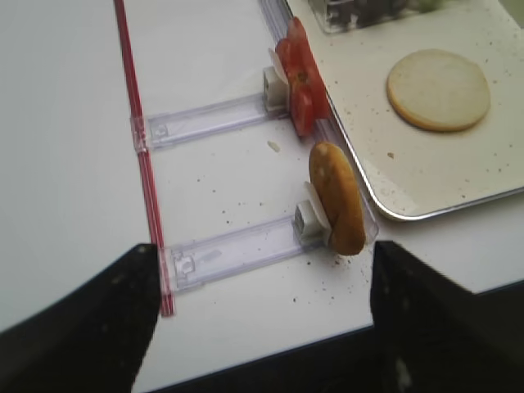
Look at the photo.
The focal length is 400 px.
What forward advance puts the fingertips level with the box at 361,13? Answer in mm. Roughly is fine. 368 mm
By how much, and which way, is the box at 361,13 off to the side of the gripper? Answer in mm. Roughly is fine. right: 109 mm
Relative to the claw's center line in the wrist camera, how far up or down is the box at 361,13? Answer in mm. Roughly is fine. up: 76 mm
